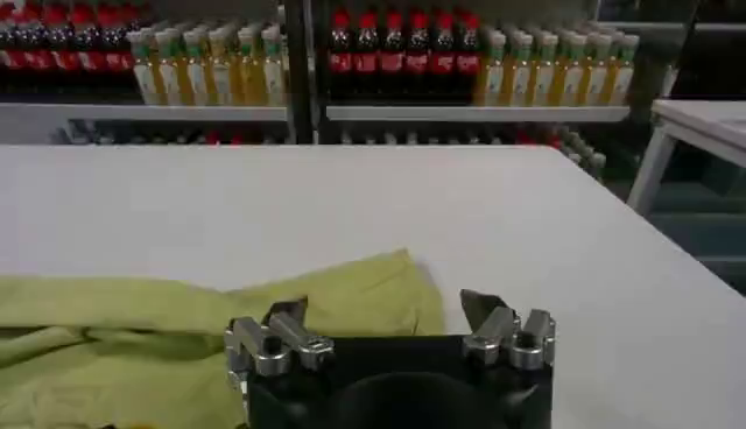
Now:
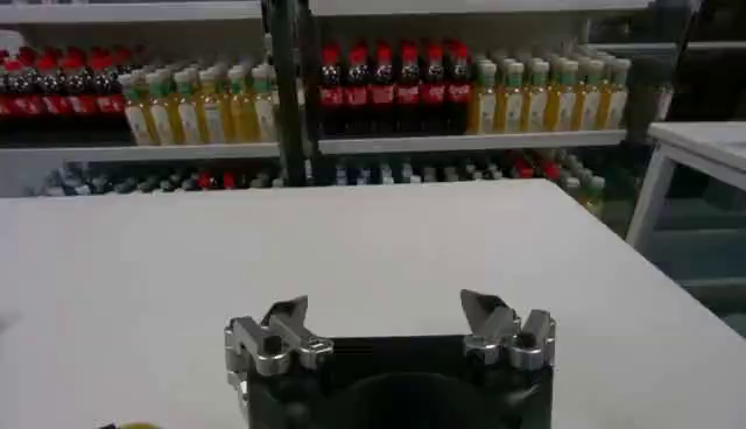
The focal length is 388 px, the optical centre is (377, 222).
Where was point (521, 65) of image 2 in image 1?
[530, 38]
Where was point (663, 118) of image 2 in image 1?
[667, 96]
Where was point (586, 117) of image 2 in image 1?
[592, 92]
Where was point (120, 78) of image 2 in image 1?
[129, 35]
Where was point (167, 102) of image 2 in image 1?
[176, 61]
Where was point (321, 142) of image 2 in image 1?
[328, 108]
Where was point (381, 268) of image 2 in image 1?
[391, 218]
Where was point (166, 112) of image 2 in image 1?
[175, 72]
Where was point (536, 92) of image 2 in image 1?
[544, 66]
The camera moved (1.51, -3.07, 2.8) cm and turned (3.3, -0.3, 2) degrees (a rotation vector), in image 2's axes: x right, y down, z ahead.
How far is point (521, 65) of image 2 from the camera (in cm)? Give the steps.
Same point in image 1: (530, 38)
Lens distortion: small
Without the rotation = (530, 38) rotated by (-3.3, 0.3, -2) degrees = (522, 59)
Shift in y = 59 − 65 = -6 px, too small to triangulate
Depth by eye ≈ 103.5 cm
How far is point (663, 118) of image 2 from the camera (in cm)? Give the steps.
Same point in image 1: (667, 96)
Lens distortion: small
Without the rotation = (667, 96) rotated by (-3.3, 0.3, -2) degrees = (661, 110)
Shift in y = 110 − 118 = -8 px, too small to triangulate
Depth by eye ≈ 98.5 cm
